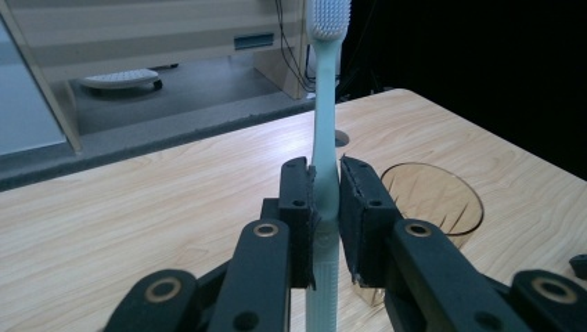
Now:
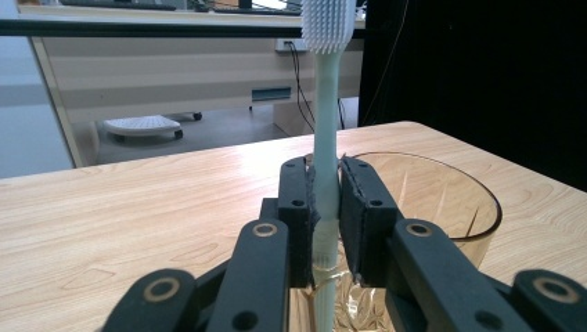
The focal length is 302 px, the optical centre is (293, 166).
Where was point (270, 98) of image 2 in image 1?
[253, 46]
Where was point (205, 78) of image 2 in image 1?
[185, 27]
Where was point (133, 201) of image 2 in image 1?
[192, 188]
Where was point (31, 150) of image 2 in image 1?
[11, 113]
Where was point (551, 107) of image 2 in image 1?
[522, 57]
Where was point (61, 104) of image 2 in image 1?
[35, 62]
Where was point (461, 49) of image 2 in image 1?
out of view
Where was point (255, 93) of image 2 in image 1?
[237, 41]
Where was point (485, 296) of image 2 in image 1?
on the gripper
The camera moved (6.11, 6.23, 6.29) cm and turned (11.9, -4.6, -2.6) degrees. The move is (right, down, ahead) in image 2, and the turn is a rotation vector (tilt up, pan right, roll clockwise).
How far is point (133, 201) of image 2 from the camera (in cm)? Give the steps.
Same point in image 1: (192, 188)
Lens distortion: small
With the camera's turn undone = (192, 188) rotated by (-11.9, 4.6, 2.6) degrees = (213, 247)
Disparity in x = 213 - 133 = 80 px
Pixels from centre = 213 - 293 = -80 px
Depth = (focal length × move right - pixels from centre × move ahead) / disparity = (302 × 6.11 - (-80) × 6.29) / 80 = (1845.22 - (-503.2)) / 80 = 2348.42 / 80 = 29.4 cm
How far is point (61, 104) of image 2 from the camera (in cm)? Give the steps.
Same point in image 1: (35, 62)
Lens distortion: small
With the camera's turn undone = (35, 62) rotated by (-11.9, 4.6, 2.6) degrees = (88, 123)
Disparity in x = 88 - 61 = 27 px
Pixels from centre = 88 - 293 = -205 px
Depth = (focal length × move right - pixels from centre × move ahead) / disparity = (302 × 6.11 - (-205) × 6.29) / 27 = (1845.22 - (-1289.45)) / 27 = 3134.67 / 27 = 116.1 cm
